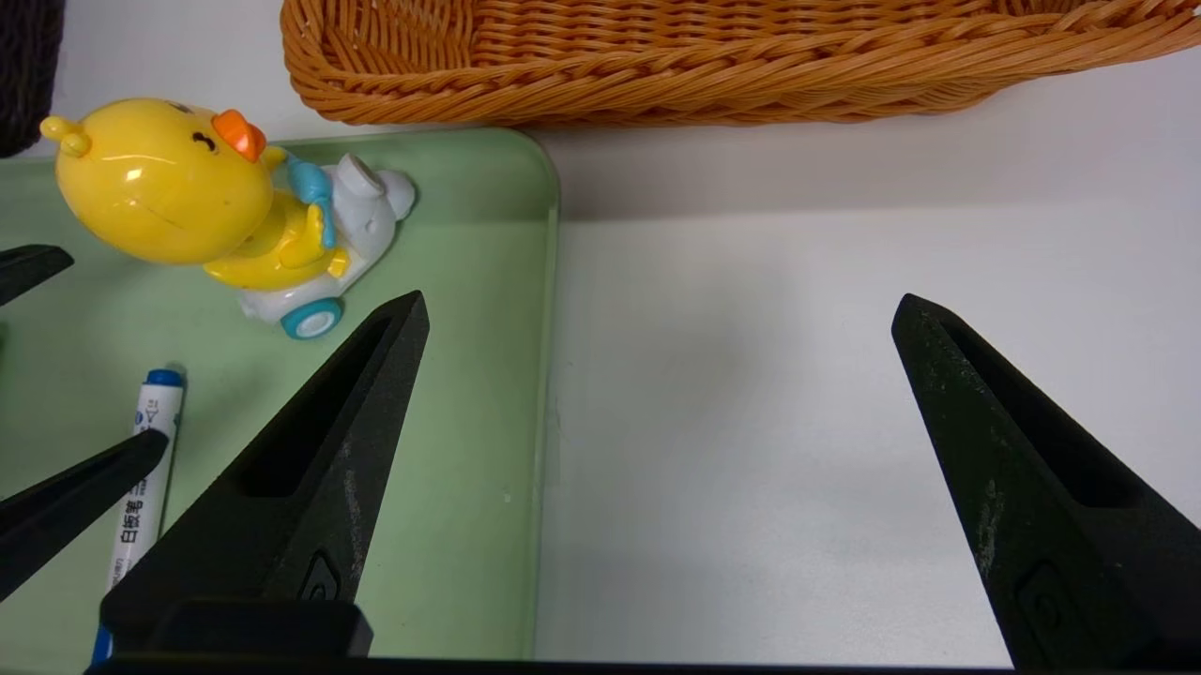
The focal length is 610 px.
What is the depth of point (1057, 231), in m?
0.238
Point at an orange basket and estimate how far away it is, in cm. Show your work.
Location: (657, 65)
Edges: (285, 63), (1124, 63)
Span in pixels = 1124 - 285 = 839 px
Real span ≈ 25.5 cm
Distance from the camera = focal length * real span / span in pixels = 610 * 25.5 / 839 = 18.5 cm
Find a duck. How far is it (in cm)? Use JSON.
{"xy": [188, 198], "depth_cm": 18.5}
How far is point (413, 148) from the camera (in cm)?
28.7
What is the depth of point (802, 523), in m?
0.232
